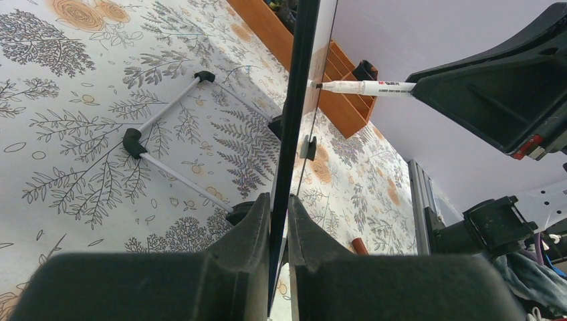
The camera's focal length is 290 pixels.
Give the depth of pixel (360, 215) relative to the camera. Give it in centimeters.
43
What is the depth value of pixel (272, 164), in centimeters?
34
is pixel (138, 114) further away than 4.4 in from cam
yes
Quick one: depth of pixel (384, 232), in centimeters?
45
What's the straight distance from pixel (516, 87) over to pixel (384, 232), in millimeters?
301
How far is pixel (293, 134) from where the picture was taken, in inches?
4
